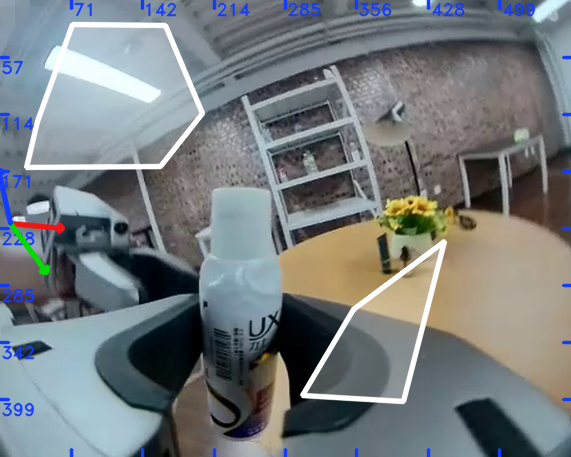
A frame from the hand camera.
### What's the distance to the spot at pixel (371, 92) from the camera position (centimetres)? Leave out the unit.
207

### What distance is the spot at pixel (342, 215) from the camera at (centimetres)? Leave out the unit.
189

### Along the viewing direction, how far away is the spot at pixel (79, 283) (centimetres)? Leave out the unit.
9

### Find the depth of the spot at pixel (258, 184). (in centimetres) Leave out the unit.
250

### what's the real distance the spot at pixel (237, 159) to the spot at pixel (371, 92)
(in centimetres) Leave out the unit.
205

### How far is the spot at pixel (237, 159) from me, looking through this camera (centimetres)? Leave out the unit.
243

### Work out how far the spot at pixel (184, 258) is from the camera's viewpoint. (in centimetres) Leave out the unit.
292

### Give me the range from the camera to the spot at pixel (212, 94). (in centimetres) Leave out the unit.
218

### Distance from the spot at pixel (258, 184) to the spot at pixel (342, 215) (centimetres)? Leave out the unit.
120

